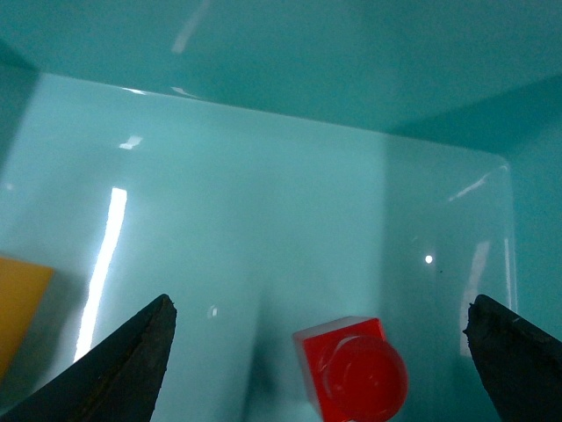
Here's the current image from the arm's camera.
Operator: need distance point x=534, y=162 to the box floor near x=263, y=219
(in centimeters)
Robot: 14.1 centimeters
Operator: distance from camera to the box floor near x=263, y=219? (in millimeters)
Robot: 176 millimeters
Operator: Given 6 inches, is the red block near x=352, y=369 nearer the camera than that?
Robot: yep
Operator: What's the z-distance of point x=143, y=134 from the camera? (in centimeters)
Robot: 18.2 centimeters
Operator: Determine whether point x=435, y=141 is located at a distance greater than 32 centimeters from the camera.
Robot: nope
